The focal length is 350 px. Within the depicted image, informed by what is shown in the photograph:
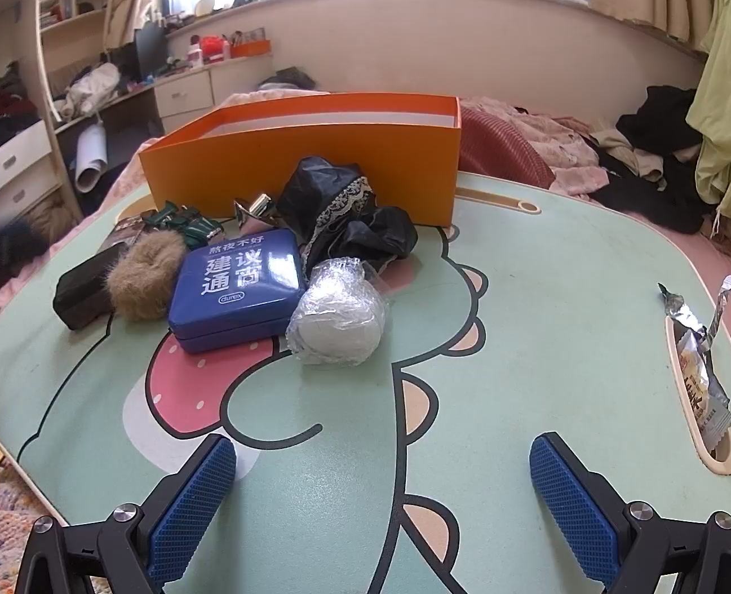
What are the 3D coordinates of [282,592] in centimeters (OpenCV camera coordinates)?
(-2.7, 8.7, 7.4)

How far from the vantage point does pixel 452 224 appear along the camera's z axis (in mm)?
226

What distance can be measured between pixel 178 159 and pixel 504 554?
0.291m

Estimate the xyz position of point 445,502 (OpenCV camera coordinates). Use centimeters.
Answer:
(2.5, 6.6, 9.5)

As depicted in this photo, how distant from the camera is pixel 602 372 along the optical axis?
12.9 cm

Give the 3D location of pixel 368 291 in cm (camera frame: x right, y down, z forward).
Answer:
(0.1, -0.2, 13.9)

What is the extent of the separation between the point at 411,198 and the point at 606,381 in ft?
0.497

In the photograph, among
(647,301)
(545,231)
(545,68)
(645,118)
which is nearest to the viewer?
(647,301)

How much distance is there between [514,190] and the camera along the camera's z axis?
27.2cm

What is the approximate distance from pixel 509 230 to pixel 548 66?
125.2 centimetres

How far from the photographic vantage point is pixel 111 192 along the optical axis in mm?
521

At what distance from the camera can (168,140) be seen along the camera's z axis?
0.819 feet

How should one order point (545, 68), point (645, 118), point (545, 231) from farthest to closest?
point (545, 68)
point (645, 118)
point (545, 231)

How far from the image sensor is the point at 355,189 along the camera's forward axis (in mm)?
174

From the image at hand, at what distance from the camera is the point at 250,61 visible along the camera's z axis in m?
1.219

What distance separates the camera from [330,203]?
0.557 feet

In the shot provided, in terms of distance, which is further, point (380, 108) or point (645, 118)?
point (645, 118)

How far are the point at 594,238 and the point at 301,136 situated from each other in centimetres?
21.4

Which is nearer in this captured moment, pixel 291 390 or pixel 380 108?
pixel 291 390

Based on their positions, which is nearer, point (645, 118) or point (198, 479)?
point (198, 479)

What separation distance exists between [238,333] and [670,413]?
205 millimetres

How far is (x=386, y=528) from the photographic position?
0.090 m

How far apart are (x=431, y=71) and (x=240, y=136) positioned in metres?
1.301
